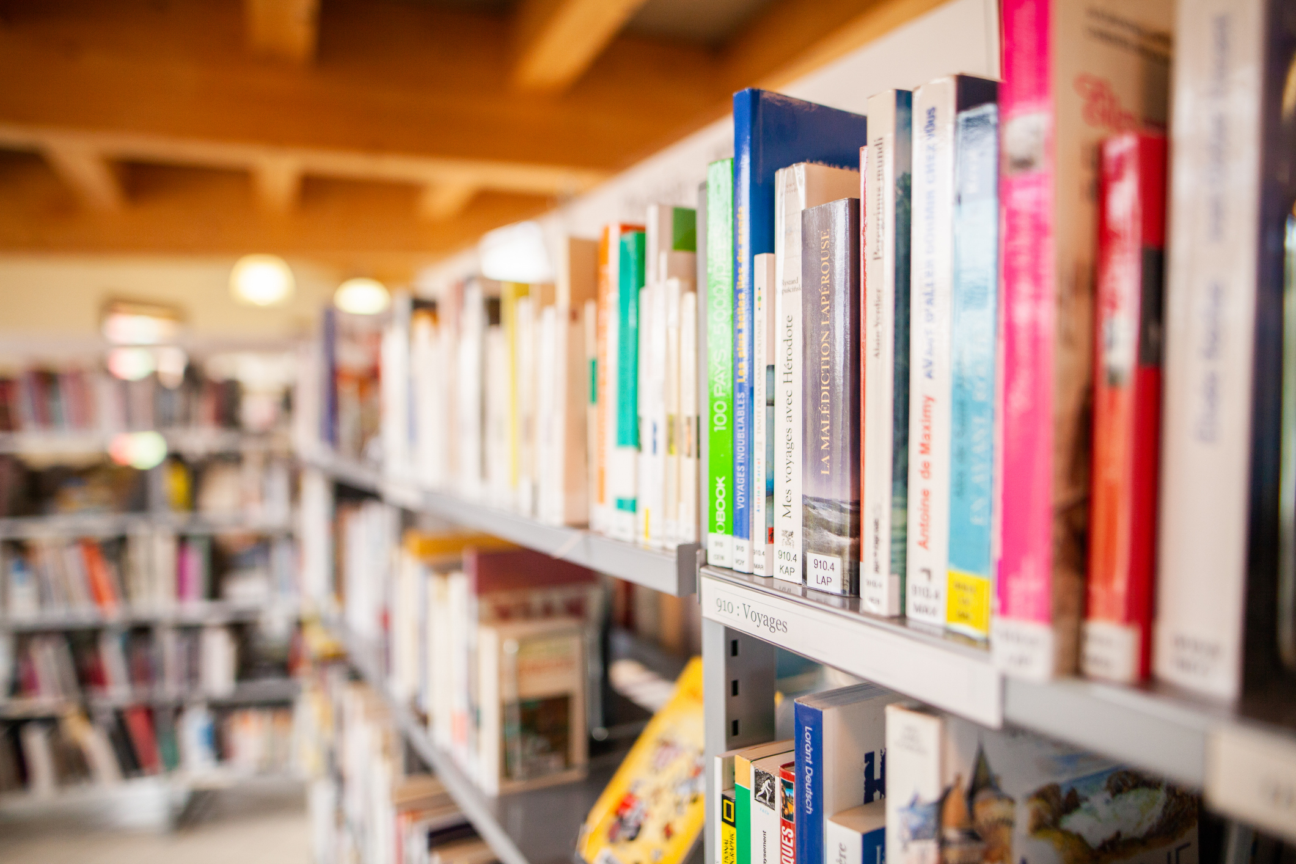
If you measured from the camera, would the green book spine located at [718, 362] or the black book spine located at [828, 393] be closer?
the black book spine
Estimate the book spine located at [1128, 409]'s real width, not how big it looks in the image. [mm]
24 mm
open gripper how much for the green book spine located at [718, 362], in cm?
1.4 cm
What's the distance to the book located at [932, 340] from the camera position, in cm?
41.7 cm
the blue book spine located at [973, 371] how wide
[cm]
1.8 cm
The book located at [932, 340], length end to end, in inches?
9.6 in
